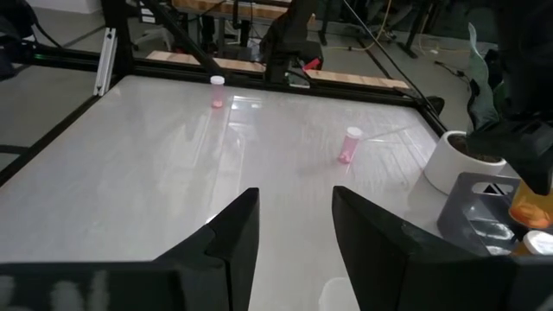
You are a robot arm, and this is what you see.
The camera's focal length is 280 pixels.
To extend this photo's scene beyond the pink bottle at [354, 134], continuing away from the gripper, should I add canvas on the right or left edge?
right
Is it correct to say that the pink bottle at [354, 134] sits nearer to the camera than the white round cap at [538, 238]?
no
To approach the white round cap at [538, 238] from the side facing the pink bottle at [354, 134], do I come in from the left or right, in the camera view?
left
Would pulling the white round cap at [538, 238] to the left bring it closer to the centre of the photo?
yes
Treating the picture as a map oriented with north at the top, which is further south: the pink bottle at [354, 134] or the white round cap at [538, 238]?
the white round cap
